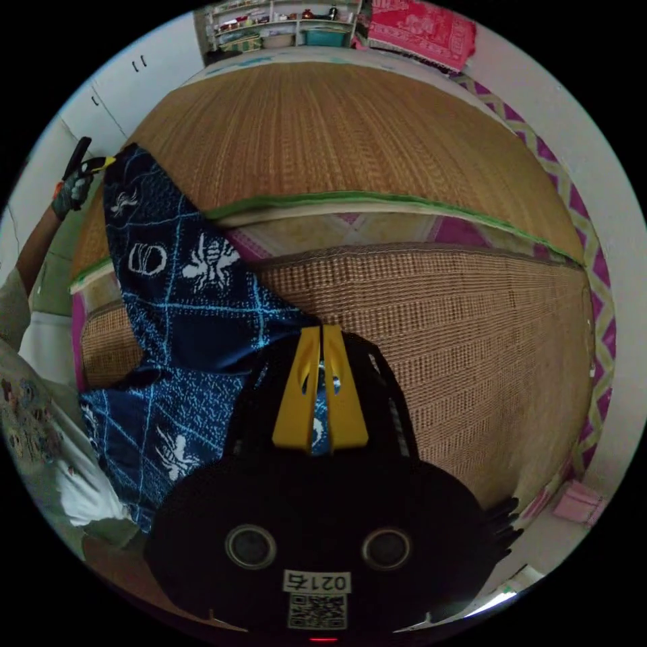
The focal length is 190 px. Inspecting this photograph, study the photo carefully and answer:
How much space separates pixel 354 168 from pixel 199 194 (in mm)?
232

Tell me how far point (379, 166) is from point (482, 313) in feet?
0.894

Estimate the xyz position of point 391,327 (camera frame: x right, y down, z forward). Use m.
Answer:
(0.075, -0.003, 0.206)

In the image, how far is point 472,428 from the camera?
0.676ft

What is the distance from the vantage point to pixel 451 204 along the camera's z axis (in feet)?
0.749

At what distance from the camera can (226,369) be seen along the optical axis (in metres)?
0.179

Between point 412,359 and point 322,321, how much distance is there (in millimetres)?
112

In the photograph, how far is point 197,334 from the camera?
0.581 ft

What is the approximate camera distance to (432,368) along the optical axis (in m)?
0.206

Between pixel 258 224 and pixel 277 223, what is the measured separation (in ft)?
0.078

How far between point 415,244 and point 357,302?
0.116 m

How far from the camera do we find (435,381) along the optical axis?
20.6cm

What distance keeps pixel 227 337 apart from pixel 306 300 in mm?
93

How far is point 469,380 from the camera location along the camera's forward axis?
21.0 centimetres

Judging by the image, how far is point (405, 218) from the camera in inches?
8.64

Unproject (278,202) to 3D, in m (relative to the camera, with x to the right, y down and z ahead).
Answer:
(-0.059, -0.162, 0.206)

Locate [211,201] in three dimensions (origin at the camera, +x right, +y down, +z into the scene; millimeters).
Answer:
(-158, -177, 200)

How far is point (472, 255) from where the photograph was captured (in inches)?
8.81
